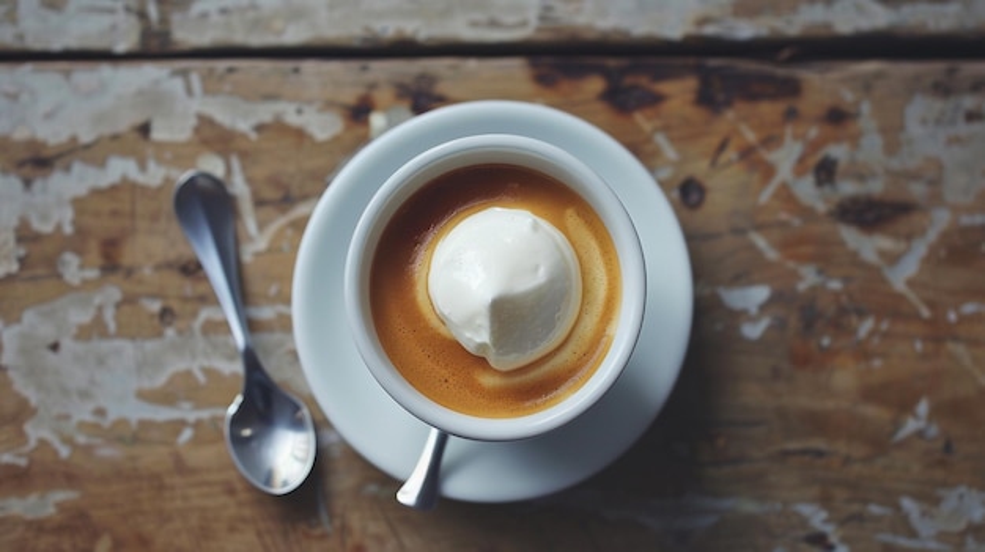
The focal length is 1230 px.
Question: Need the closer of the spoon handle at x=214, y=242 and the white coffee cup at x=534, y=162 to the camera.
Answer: white coffee cup

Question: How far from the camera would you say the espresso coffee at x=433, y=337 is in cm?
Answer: 41.1

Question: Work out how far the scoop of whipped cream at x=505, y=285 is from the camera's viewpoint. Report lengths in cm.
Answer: 39.0

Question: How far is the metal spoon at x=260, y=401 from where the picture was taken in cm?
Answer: 46.2

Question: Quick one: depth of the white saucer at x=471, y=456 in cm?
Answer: 43.2

